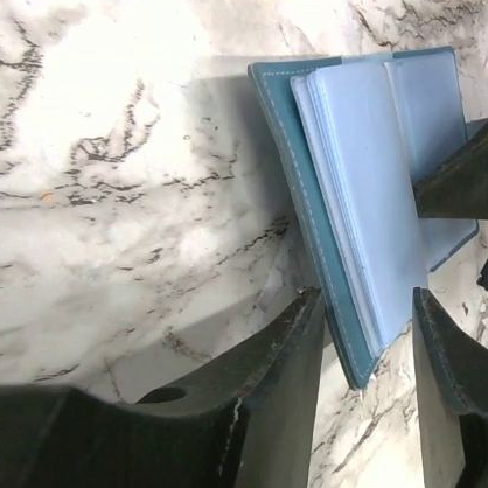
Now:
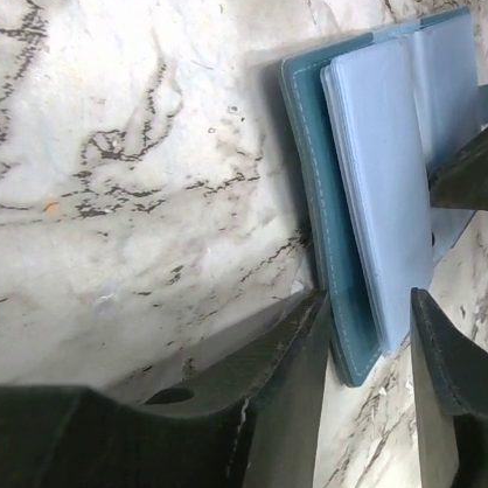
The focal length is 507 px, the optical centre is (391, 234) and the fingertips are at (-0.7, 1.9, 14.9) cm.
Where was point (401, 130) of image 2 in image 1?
[383, 139]
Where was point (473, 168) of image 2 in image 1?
[454, 180]
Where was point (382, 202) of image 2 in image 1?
[367, 205]
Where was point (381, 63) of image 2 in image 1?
[361, 79]
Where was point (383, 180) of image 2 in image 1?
[367, 185]
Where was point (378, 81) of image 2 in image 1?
[359, 94]
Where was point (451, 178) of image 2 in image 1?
[432, 189]
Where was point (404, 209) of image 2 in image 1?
[391, 213]
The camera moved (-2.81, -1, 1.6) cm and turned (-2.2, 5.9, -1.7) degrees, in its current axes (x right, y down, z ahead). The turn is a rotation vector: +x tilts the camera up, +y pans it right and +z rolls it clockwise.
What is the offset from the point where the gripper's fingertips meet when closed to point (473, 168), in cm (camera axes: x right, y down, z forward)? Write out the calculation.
In image 1: (454, 180)
Lens distortion: small
With the camera's turn undone = (454, 180) rotated by (2.2, -5.9, 1.7) degrees = (404, 162)
Parallax in x = 404 - 473 = -69 px
Pixels from centre = 404 - 391 = 13 px
Depth = (focal length * move right - pixels from centre * move ahead) / parallax = (507 * (-2.81) - 13 * 1.6) / (-69) = (-1424.67 - 20.8) / (-69) = -1445.47 / (-69) = 20.9 cm
Right of the camera = (x - centre x) * depth / focal length = (473 - 391) * 20.9 / 507 = 3.4 cm
Down from the camera = (y - centre y) * depth / focal length = (168 - 234) * 20.9 / 507 = -2.7 cm
From the fingertips = (right, down, depth) - fingertips = (3.4, -2.7, 20.9) - (-0.7, 1.9, 14.9) = (4.1, -4.6, 6.0) cm
Between the fingers? no
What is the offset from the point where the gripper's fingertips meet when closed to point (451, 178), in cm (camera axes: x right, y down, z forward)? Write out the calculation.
In image 1: (432, 189)
Lens distortion: small
With the camera's turn undone = (432, 189) rotated by (2.2, -5.9, 1.7) degrees = (381, 170)
Parallax in x = 381 - 451 = -70 px
Pixels from centre = 381 - 391 = -10 px
Depth = (focal length * move right - pixels from centre * move ahead) / parallax = (507 * (-2.81) - (-10) * 1.6) / (-70) = (-1424.67 - (-16)) / (-70) = -1408.67 / (-70) = 20.1 cm
Right of the camera = (x - centre x) * depth / focal length = (451 - 391) * 20.1 / 507 = 2.4 cm
Down from the camera = (y - centre y) * depth / focal length = (178 - 234) * 20.1 / 507 = -2.2 cm
From the fingertips = (right, down, depth) - fingertips = (2.4, -2.2, 20.1) - (-0.7, 1.9, 14.9) = (3.1, -4.1, 5.2) cm
Between the fingers? no
